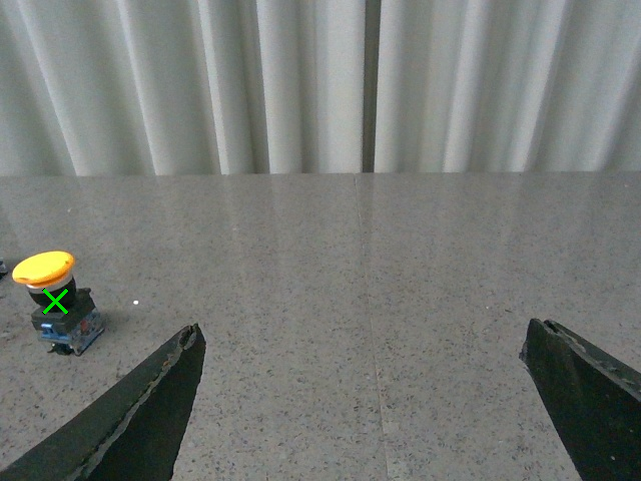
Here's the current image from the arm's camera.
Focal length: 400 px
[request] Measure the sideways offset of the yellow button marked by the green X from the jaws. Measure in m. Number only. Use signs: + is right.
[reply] -0.207
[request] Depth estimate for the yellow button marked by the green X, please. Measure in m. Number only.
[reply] 0.296
